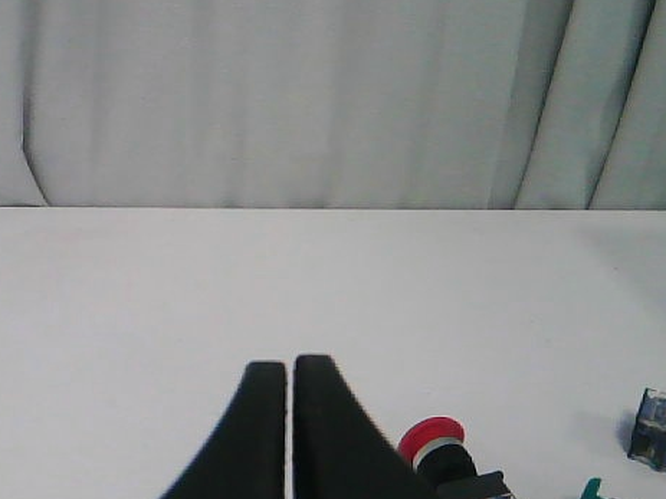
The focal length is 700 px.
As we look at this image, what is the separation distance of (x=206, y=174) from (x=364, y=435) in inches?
23.28

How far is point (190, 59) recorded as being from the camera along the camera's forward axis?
600mm

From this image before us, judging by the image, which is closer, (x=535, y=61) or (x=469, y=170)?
(x=535, y=61)

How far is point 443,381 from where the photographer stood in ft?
1.524

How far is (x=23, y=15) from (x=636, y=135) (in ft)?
1.832

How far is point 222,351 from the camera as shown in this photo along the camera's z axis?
476 mm

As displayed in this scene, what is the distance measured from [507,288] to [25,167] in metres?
0.436

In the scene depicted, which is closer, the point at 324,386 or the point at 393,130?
the point at 324,386

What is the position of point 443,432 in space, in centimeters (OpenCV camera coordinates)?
(5.7, 9.4, 37.2)

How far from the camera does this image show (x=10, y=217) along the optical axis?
0.630m

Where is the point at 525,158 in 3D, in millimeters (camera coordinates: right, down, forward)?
(187, -89, 696)

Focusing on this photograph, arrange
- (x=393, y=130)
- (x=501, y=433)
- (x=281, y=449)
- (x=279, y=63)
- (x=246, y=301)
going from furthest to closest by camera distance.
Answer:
(x=393, y=130)
(x=279, y=63)
(x=246, y=301)
(x=501, y=433)
(x=281, y=449)

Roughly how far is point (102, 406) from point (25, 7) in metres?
0.340

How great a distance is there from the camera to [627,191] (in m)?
0.721

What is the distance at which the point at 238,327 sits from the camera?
503 mm

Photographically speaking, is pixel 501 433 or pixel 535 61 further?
pixel 535 61

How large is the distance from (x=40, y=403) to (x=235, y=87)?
0.320 m

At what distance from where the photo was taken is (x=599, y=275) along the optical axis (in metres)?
0.606

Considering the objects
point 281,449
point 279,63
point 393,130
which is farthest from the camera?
point 393,130

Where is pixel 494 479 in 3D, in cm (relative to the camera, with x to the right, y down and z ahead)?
(7.7, 11.0, 34.8)

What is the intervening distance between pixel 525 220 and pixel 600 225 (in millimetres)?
71

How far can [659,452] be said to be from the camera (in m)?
0.401

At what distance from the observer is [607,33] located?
2.060ft
